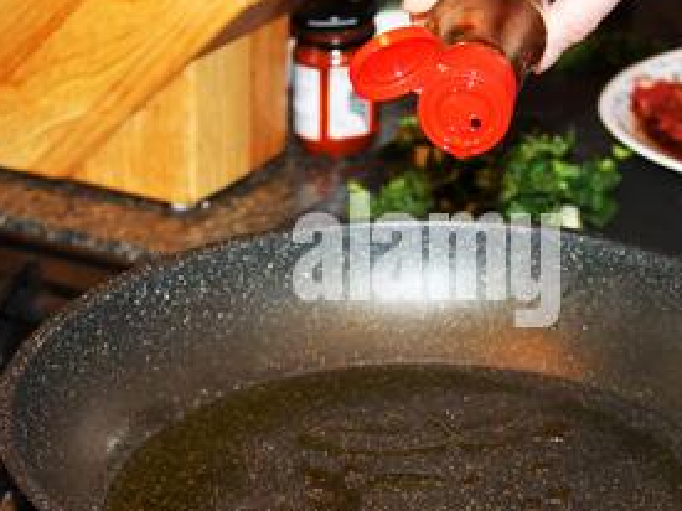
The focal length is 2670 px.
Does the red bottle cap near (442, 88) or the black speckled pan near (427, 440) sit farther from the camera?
the black speckled pan
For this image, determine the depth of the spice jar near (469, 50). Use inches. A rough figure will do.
36 inches
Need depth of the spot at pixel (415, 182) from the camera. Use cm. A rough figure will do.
137 centimeters
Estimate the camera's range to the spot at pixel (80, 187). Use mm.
1408 millimeters
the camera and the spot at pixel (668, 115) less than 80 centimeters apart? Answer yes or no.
no
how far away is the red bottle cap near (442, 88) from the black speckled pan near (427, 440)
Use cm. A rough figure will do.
20 centimeters
